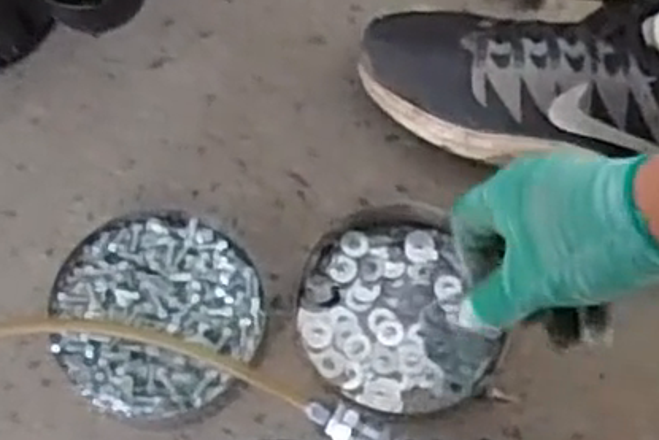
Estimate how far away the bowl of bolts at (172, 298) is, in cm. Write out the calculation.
Edge pixels: (48, 311), (267, 311)
Real span ≈ 13.8 cm
Span in the image = 267 - 48 = 219 px
Focal length ≈ 1000 px
Distance from the camera = focal length × real span / span in the image = 1000 × 13.8 / 219 = 63.0 cm
